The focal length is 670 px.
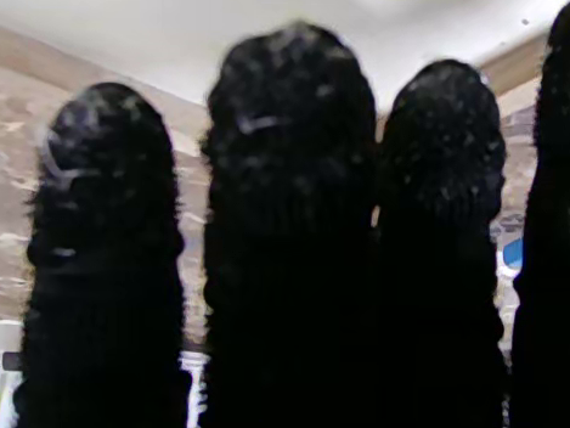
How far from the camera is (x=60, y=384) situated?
9.5 cm

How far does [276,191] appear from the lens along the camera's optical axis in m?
0.087

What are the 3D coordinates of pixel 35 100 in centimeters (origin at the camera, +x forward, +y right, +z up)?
(17.1, -6.0, 2.8)

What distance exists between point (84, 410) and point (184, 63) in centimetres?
9.2

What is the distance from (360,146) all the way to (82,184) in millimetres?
39

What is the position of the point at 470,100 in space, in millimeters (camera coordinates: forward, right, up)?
(96, 28, 17)

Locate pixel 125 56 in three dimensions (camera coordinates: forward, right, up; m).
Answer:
(0.160, -0.037, 0.037)

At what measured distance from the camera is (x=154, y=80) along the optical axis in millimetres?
169

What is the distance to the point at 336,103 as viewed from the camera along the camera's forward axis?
8.4cm

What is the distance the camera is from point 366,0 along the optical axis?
0.447ft

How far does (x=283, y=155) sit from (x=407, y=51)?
78 mm

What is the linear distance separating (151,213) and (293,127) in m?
0.027

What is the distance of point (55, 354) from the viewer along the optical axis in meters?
0.097

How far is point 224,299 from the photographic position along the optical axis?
0.092 metres

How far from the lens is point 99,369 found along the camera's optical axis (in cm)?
9.5

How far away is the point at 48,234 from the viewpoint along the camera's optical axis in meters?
0.100
